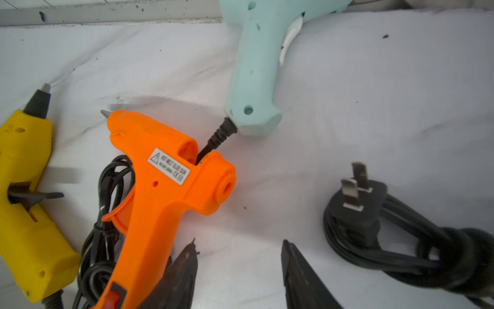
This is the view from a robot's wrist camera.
Gripper vs the yellow gun at pixel 42,260 in the camera picture: move up or move down to point straight at it? Down in the wrist-cam view.
fingertips—the teal glue gun at pixel 271,20 distance? About 5.1in from the teal glue gun at pixel 271,20.
Forward gap along the gripper's pointing direction between gripper tips and the yellow gun at pixel 42,260? Something like 0.5in.
is the gripper right of the yellow gun at pixel 42,260 yes
